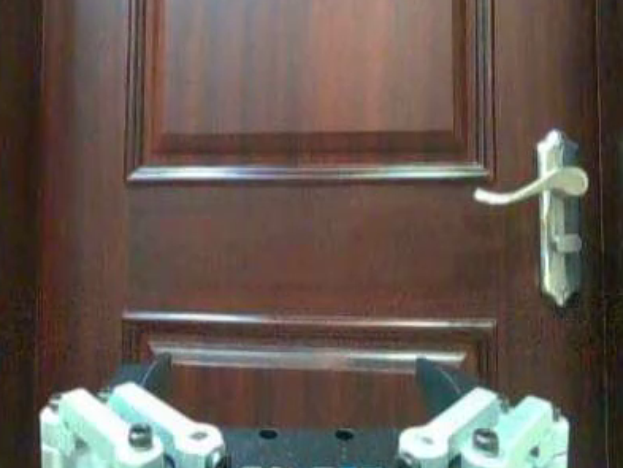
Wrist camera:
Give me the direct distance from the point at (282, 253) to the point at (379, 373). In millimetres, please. 154 mm.
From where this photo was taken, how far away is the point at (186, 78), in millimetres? 627 mm.
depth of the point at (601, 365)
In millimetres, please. 601 mm.
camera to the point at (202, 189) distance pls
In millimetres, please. 626 mm.
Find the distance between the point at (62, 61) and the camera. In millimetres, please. 631 mm.
